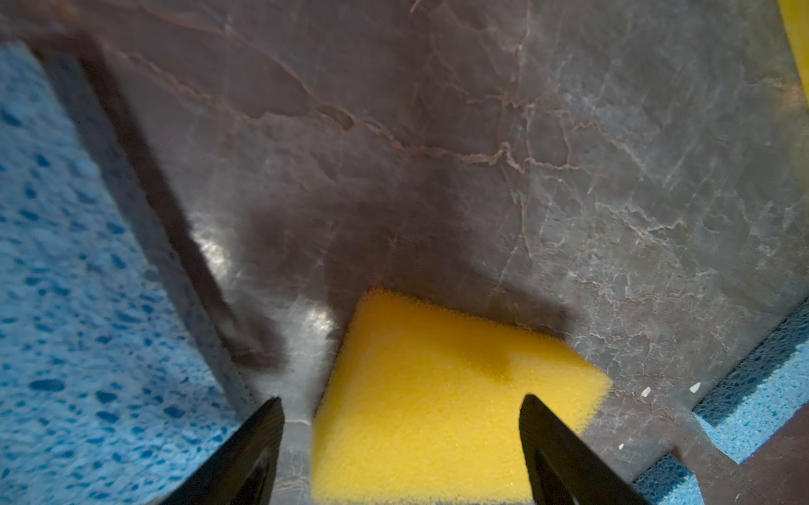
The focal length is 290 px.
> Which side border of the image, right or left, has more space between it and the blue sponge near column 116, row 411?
Right.
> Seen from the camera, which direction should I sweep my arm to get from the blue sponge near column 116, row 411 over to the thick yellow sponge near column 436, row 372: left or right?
Right.
